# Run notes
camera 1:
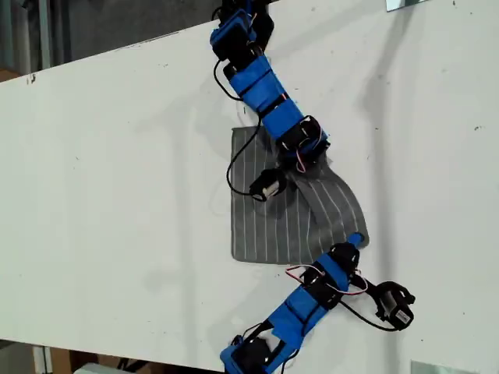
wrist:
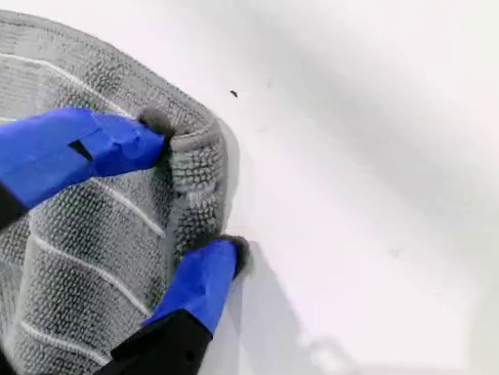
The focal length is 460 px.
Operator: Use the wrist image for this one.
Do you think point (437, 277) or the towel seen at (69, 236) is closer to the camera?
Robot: point (437, 277)
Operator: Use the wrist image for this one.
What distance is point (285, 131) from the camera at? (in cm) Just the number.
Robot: 13.9
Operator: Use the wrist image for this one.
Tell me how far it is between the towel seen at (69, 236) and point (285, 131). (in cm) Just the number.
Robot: 8.0
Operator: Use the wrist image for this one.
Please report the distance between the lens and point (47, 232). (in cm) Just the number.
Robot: 15.6
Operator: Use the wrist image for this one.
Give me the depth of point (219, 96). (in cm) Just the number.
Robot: 14.6
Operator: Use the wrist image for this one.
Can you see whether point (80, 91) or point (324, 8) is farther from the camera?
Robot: point (80, 91)
